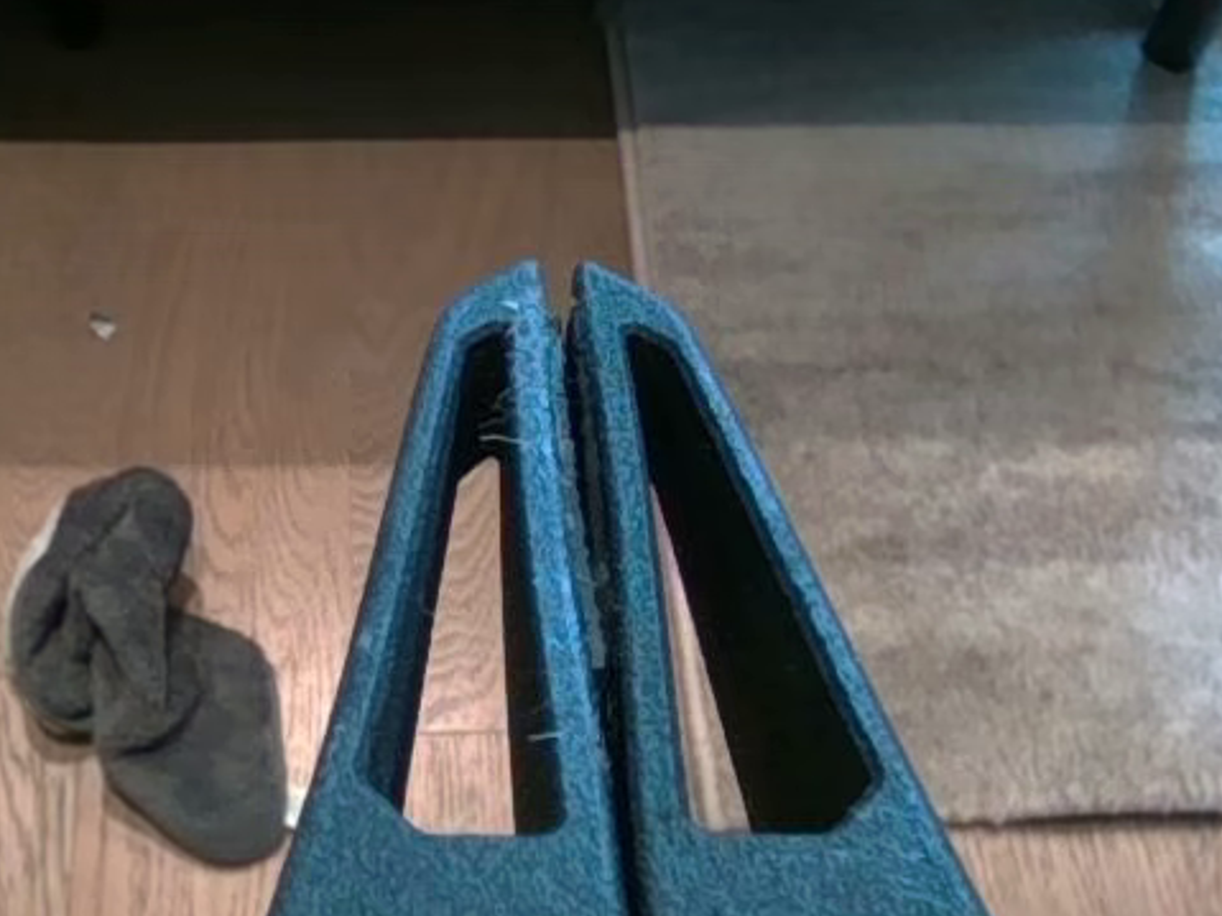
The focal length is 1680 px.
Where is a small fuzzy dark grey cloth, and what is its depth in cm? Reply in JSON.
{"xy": [146, 685], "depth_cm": 71.7}
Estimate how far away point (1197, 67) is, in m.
0.98
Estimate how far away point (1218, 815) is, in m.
0.76
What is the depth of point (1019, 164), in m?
0.94
